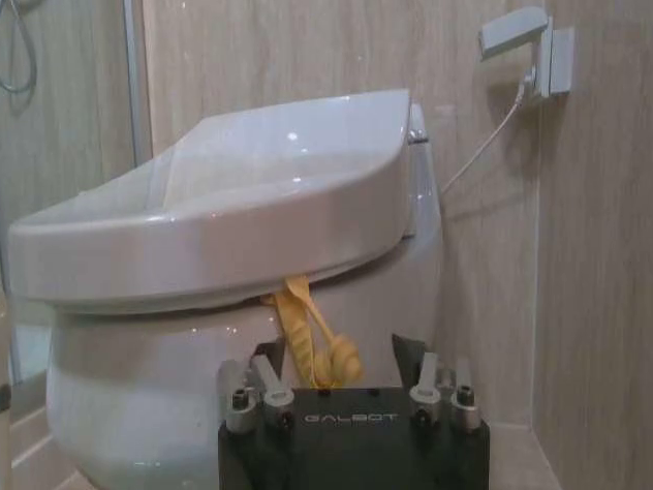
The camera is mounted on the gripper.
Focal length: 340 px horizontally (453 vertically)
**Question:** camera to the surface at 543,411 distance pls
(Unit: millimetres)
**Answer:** Approx. 622 mm

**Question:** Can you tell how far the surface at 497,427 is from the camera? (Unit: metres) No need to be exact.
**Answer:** Approx. 0.71 m

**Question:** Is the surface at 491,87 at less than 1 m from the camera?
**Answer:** Yes

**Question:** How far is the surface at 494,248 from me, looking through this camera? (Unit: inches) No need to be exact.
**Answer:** Approx. 29 in

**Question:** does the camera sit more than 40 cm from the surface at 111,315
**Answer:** No

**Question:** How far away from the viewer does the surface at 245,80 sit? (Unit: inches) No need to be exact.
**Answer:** Approx. 33 in

